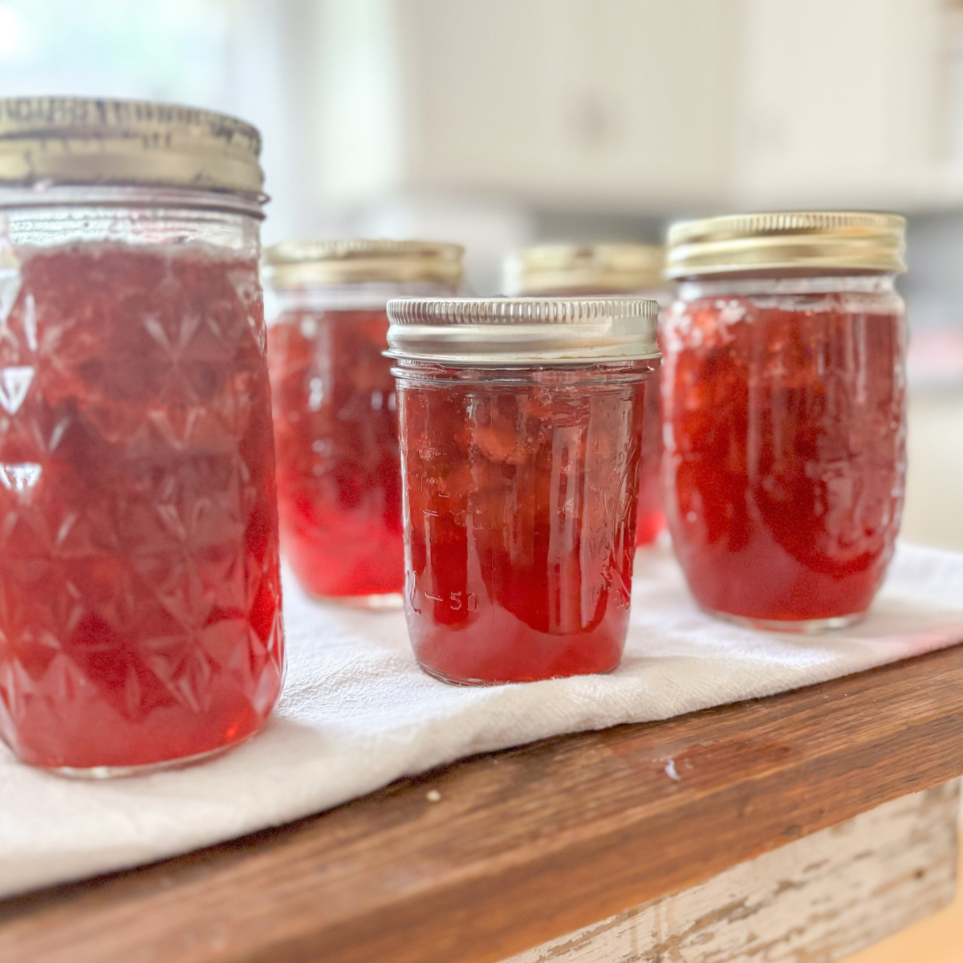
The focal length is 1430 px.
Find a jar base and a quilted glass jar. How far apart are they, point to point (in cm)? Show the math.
Jar base: pixel (141, 769), depth ≈ 31.8 cm
Quilted glass jar: pixel (786, 414), depth ≈ 39.0 cm
Difference in the image plane ≈ 17.8 cm
Depth difference = 39.0 - 31.8 = 7.2 cm
Total distance = √(difference in the image plane² + depth difference²) = √(17.8² + 7.2²) = 19.2 cm
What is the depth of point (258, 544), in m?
0.334
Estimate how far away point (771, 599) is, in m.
0.406
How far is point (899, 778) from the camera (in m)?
0.340
